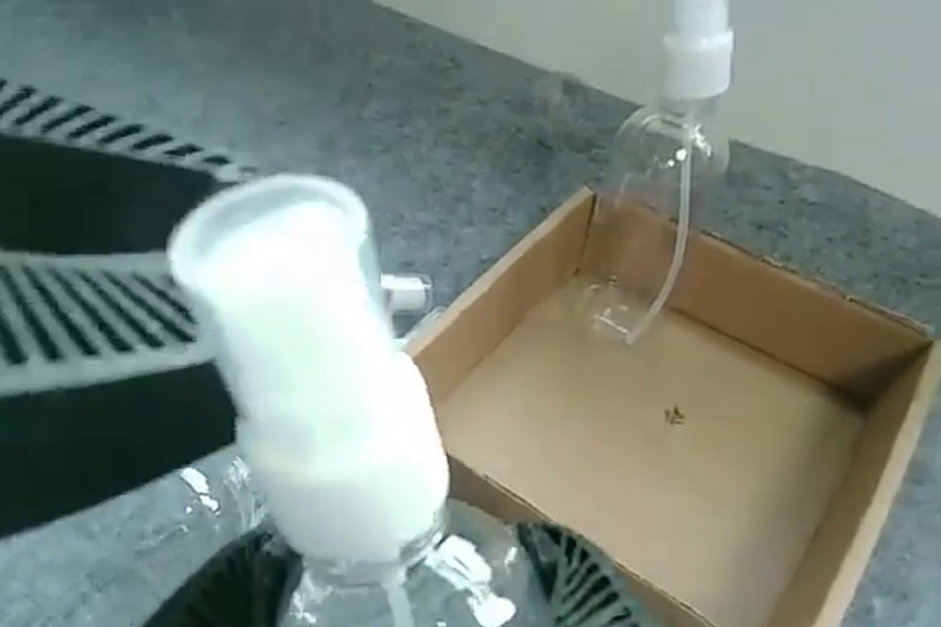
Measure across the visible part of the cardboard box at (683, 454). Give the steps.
Real size ~ 15.1 cm
Edges: (418, 339), (876, 538)
Size in the image = sqrt((876 - 418)**2 + (538 - 339)**2) = 499 px
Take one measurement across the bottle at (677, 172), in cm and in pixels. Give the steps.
Real size ~ 3.9 cm
Edges: (613, 145), (715, 188)
Size in the image = sqrt((715 - 613)**2 + (188 - 145)**2) = 111 px
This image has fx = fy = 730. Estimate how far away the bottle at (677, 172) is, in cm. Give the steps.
Distance = focal length * real size / size in the image = 730 * 3.9 / 111 = 25.6 cm
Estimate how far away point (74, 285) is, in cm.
8.6
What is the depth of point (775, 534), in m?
0.256
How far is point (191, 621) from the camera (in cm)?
9.2
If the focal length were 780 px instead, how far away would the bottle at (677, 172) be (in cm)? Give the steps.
Distance = focal length * real size / size in the image = 780 * 3.9 / 111 = 27.4 cm
